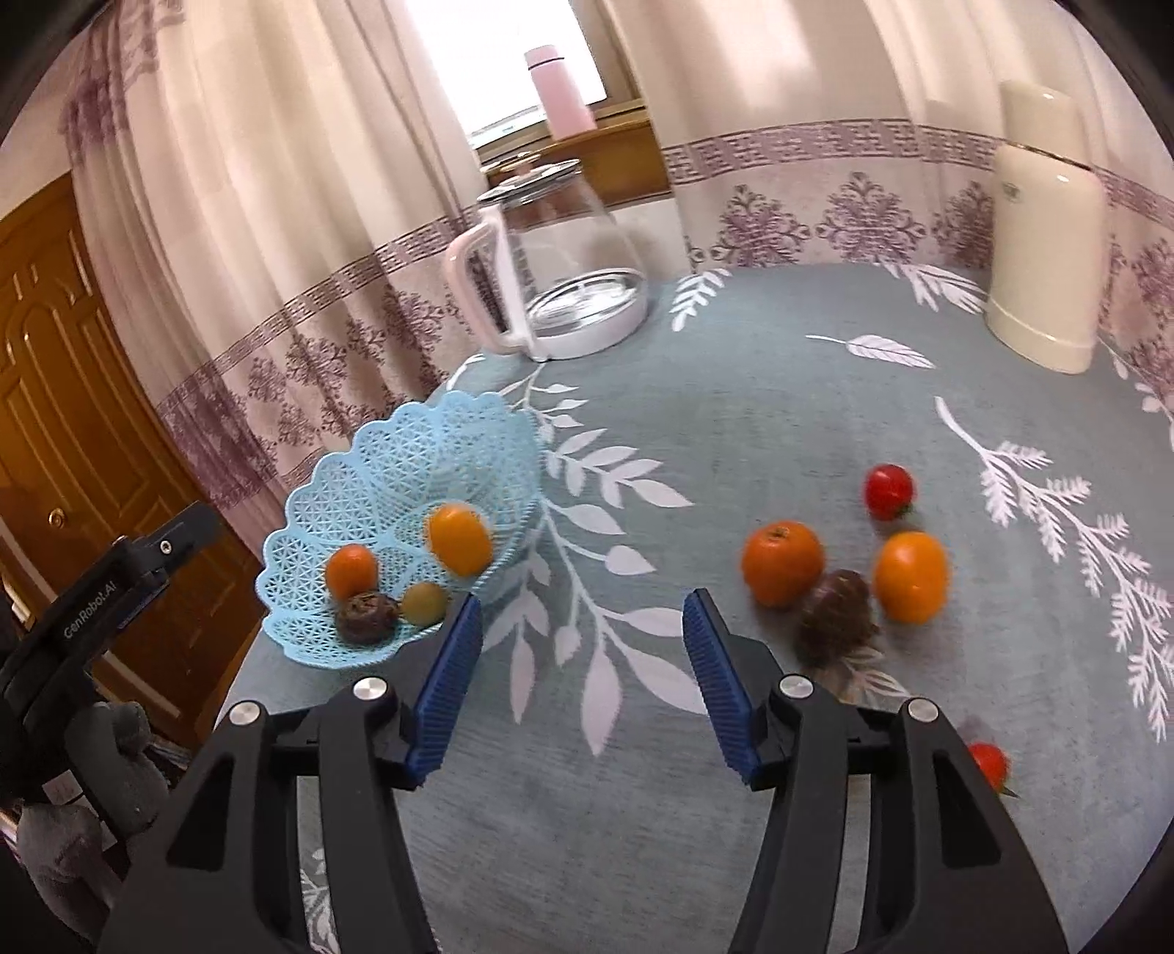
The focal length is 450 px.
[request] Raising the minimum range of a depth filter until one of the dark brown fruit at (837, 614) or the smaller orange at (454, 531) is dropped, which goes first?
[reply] The dark brown fruit.
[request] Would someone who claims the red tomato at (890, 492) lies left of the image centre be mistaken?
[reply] Yes.
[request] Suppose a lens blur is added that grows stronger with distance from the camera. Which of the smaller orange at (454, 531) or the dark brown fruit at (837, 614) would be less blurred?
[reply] The dark brown fruit.
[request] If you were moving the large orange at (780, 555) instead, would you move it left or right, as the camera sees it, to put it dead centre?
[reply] Left.
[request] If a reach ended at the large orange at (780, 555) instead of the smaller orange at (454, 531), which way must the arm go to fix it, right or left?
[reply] Left.
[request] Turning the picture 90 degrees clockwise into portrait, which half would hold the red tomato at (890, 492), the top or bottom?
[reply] Bottom.
